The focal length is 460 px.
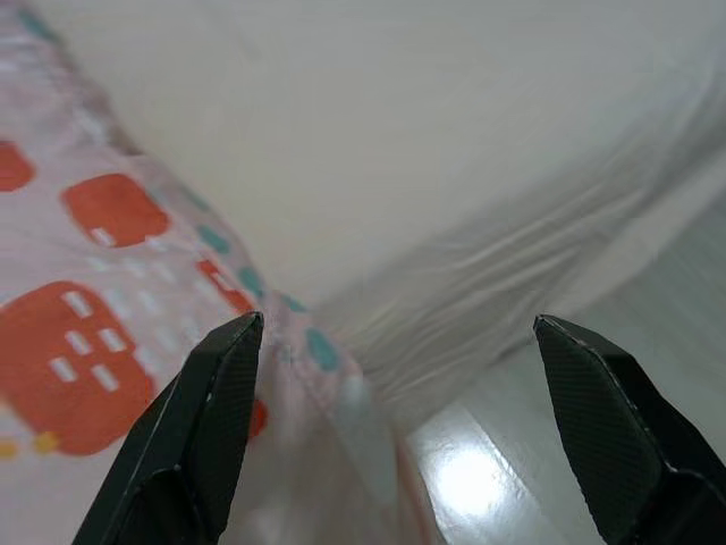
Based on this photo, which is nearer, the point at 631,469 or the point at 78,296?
the point at 631,469

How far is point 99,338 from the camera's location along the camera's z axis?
0.408 feet

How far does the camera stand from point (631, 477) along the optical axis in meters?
0.075

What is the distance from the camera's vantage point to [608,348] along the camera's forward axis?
0.092 meters

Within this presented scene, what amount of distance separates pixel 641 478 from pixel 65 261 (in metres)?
0.161

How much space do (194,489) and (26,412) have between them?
64 millimetres

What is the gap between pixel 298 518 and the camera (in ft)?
0.446

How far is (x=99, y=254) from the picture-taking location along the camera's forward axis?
0.154 metres

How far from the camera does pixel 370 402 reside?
0.545ft

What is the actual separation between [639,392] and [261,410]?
0.321 ft

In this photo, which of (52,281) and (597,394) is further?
(52,281)

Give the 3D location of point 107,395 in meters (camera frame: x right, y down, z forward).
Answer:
(-0.064, 0.032, 0.115)

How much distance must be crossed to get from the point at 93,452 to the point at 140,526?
0.054m

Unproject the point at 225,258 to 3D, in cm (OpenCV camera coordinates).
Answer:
(-5.1, -0.4, 17.3)

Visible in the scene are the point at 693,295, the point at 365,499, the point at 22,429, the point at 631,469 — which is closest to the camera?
the point at 631,469

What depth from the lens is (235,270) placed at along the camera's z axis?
16.7 centimetres

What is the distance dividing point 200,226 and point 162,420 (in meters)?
0.126

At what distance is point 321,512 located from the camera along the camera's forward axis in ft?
0.464

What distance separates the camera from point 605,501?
0.273 ft

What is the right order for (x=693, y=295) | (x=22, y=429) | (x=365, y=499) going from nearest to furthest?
(x=22, y=429) → (x=365, y=499) → (x=693, y=295)

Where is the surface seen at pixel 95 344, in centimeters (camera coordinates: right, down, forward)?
(-7.1, 2.0, 12.3)

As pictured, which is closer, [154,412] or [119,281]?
[154,412]
